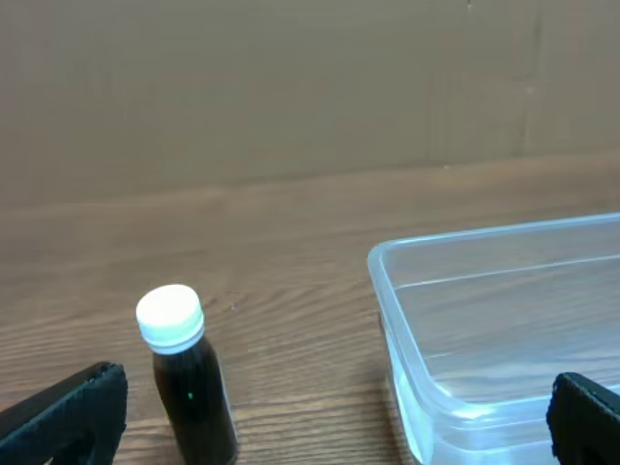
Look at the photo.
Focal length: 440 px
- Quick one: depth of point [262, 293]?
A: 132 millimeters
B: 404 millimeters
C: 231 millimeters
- B: 404 millimeters
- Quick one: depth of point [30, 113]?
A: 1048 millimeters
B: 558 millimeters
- B: 558 millimeters
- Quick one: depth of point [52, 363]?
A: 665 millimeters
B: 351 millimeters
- B: 351 millimeters
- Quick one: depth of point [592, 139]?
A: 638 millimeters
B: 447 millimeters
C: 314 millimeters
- A: 638 millimeters
